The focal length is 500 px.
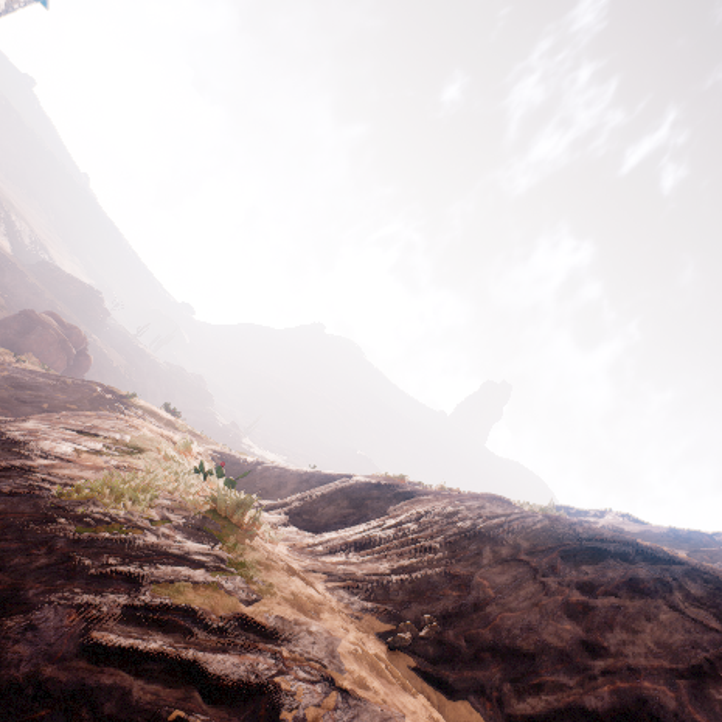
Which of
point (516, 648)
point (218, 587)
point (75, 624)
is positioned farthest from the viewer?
point (516, 648)

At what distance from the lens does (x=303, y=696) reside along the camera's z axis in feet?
8.94

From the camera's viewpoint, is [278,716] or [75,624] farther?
[75,624]

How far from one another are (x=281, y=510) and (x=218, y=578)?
885cm

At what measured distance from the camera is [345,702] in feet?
9.10

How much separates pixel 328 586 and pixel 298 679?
8.84 feet

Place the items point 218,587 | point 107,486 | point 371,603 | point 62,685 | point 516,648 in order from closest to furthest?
point 62,685, point 218,587, point 107,486, point 516,648, point 371,603

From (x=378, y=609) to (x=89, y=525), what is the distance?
2762 millimetres

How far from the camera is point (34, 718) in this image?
2.30 meters

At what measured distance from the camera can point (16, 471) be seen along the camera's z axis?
461 centimetres

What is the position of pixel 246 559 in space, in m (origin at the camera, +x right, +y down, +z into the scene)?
(-0.85, 1.47, 4.02)

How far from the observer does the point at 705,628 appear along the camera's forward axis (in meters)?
4.93

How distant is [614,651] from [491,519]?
2.43 meters

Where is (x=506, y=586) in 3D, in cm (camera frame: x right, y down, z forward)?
(159, 237, 551)

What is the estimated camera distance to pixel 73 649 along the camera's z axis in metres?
2.63

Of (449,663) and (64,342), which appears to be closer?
(449,663)

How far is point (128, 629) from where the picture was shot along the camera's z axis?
9.36 feet

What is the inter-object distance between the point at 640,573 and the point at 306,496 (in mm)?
8566

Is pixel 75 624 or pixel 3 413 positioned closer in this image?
pixel 75 624

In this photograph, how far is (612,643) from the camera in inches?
189

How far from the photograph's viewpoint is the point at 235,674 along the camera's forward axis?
109 inches

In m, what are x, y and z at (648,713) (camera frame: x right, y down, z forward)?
(2.32, 2.79, 4.15)

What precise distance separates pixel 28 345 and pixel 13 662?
167 ft
